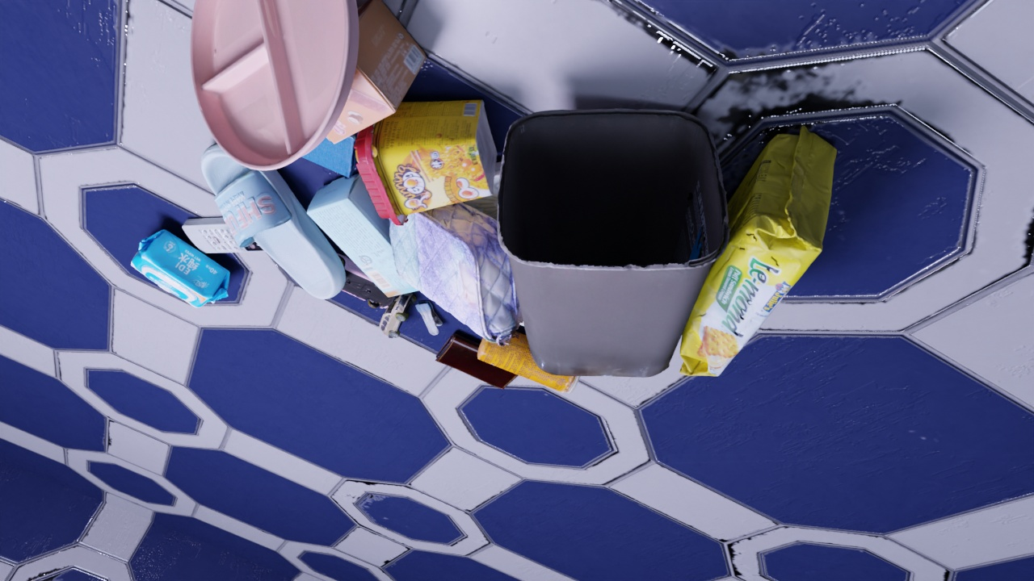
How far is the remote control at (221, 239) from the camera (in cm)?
105.3
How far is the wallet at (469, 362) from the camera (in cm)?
114.9
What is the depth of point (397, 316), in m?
1.061
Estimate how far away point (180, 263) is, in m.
1.075
